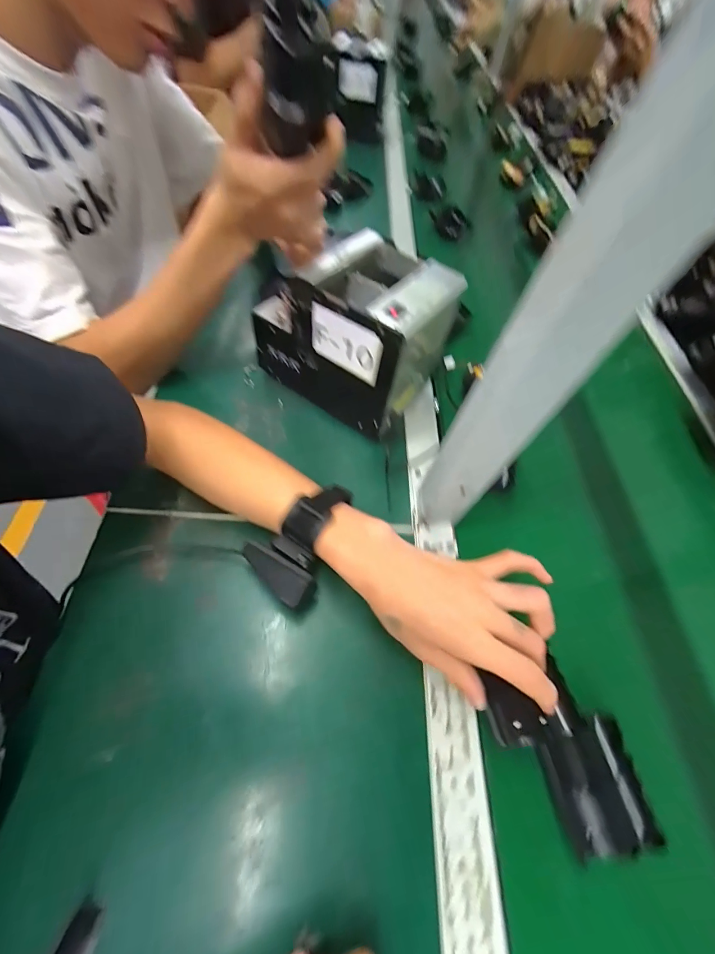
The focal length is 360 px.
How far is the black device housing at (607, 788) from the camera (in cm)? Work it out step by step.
Edges: (557, 717), (616, 859)
Physical span: about 11.4 cm
Span in the image = sqrt((616 - 557)^2 + (859 - 717)^2) = 154 px
Distance = focal length * physical span / span in the image = 360 * 11.4 / 154 = 26.6 cm
